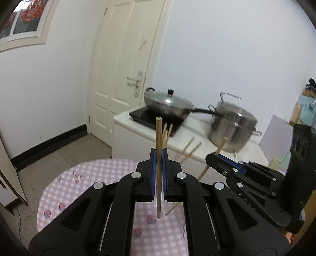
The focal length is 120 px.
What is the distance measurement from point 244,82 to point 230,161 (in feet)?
2.772

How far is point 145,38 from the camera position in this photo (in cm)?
89.6

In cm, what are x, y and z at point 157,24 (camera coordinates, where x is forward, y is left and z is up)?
(81.2, 1.7, 83.6)

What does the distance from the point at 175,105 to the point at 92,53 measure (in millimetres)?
1298

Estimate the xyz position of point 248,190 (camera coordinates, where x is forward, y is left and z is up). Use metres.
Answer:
(0.078, -0.084, -0.065)

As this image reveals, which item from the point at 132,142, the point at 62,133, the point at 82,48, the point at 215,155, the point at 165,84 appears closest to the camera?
the point at 215,155

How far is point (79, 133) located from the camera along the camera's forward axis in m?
1.523

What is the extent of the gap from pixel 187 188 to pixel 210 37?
0.992 m

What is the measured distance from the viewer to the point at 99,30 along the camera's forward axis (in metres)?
1.050

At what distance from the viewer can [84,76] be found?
4.247ft

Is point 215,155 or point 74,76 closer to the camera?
point 215,155

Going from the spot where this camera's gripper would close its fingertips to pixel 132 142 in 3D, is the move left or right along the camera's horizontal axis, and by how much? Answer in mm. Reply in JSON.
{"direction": "left", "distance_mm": 142}

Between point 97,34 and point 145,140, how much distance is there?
4.747ft

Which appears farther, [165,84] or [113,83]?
[113,83]

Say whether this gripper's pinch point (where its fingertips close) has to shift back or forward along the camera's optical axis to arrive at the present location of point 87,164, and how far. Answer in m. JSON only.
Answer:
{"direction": "forward", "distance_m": 0.261}

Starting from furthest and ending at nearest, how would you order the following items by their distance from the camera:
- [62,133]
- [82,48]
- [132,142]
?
[62,133]
[82,48]
[132,142]

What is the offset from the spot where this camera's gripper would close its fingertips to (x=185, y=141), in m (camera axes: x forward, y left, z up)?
(0.465, -0.128, -0.065)

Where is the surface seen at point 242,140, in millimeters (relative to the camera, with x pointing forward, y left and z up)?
(530, -440, -101)

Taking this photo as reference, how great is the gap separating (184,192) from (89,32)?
1730 mm

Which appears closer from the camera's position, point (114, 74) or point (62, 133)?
point (114, 74)

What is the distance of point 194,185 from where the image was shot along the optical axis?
0.065m

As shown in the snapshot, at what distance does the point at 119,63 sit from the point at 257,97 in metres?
1.275

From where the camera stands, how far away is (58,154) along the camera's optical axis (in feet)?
3.486

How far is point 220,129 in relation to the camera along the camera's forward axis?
0.585 m

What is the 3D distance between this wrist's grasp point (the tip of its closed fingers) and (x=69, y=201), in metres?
0.353

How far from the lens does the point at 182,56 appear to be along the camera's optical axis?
835mm

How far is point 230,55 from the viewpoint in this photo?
26.84 inches
